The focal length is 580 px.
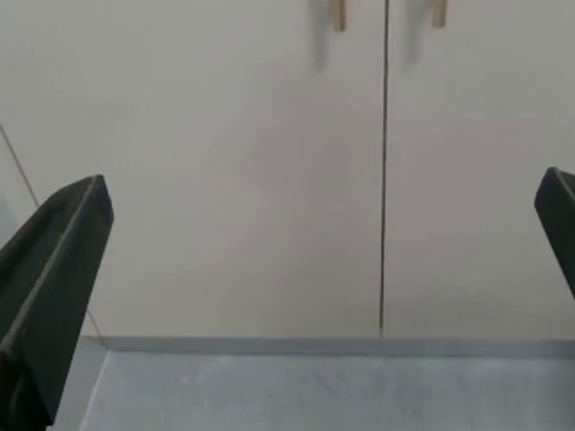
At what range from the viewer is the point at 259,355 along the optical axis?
35.79 inches

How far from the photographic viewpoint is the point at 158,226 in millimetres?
681

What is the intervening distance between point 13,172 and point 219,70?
0.918 ft

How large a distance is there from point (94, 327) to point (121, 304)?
2.95 inches

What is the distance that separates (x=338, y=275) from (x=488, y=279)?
0.612 feet

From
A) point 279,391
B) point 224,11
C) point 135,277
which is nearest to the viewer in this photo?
point 224,11

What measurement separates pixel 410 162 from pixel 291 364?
429 millimetres

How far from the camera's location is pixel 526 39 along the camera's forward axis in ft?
1.67

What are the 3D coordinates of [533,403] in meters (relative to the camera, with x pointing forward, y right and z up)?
(0.804, 0.350, -0.268)

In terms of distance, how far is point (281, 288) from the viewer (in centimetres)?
73.8

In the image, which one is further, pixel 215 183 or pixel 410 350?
pixel 410 350

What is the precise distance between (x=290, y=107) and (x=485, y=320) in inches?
15.87

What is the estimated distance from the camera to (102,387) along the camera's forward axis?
2.921 feet

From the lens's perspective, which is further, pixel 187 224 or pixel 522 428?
pixel 522 428

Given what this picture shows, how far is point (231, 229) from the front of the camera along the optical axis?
0.68 m

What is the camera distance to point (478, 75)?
0.53m

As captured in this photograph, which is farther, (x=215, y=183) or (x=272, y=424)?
(x=272, y=424)

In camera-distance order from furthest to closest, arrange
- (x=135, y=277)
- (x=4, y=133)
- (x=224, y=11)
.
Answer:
(x=135, y=277) → (x=4, y=133) → (x=224, y=11)

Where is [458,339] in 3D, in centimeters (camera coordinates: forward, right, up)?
(78.1, 23.6, -17.1)

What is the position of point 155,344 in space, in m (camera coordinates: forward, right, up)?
(0.915, -0.213, -0.209)

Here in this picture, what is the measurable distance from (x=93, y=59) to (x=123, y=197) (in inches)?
6.63

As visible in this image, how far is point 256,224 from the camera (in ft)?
2.20

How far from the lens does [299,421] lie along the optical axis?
82.1cm
